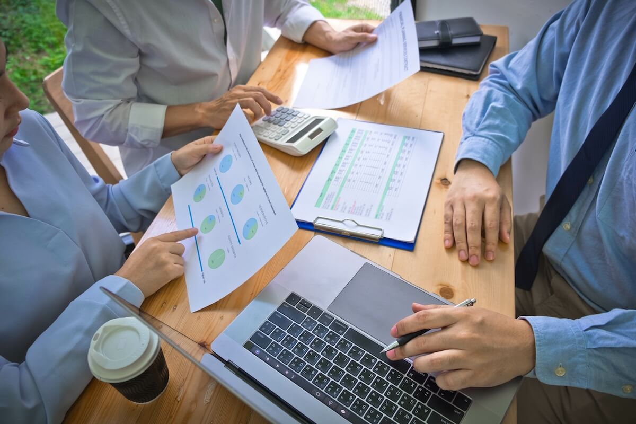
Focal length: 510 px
measured depth of the spot at pixel (474,245):
73.7 cm
the black leather notebook seen at (458,59) distance from viewpoint:
109.0 cm
range to the calculator seen at (293,130):
94.4 cm
closer: the coffee cup or the document with pie chart seen at (229,214):
the coffee cup
the black pen observed depth:
63.3 cm
sensor-to-spot at pixel (367,100) distance:
103.7 cm
spatial distance the spot at pixel (324,97) to the document with pie chart seen at (229,214):
41.2 cm
the spot at pixel (324,97)/the spot at pixel (488,324) closer to camera:
the spot at pixel (488,324)
